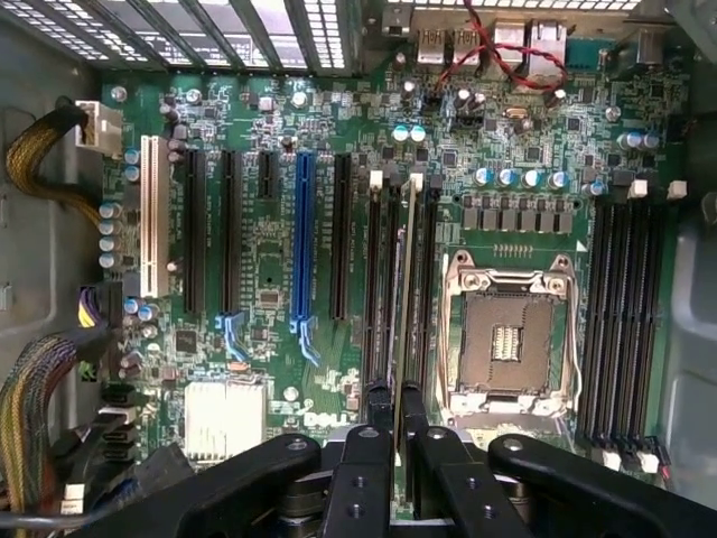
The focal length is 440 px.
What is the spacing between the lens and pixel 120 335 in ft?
0.810

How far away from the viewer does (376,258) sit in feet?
0.799

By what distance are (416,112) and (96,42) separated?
15.9 centimetres

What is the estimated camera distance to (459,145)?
24.0 cm

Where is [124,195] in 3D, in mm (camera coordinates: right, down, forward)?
(-128, -43, 241)

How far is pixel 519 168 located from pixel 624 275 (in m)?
0.084

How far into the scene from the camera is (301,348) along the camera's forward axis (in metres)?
0.235

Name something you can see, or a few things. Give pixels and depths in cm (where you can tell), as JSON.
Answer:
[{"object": "ram", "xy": [403, 281]}, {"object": "CPU socket", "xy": [511, 336], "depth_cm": 24.7}]

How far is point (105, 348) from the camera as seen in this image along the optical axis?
200mm

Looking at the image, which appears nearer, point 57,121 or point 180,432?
point 57,121

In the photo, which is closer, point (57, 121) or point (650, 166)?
point (57, 121)

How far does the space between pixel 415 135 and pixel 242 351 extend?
153mm

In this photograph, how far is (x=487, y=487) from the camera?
83mm

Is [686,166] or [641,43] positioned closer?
[641,43]

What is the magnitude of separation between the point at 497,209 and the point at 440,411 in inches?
4.64

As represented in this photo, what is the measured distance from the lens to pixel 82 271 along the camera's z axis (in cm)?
23.9

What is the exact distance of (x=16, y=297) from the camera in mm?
199

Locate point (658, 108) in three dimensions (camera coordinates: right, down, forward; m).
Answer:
(0.164, -0.090, 0.237)
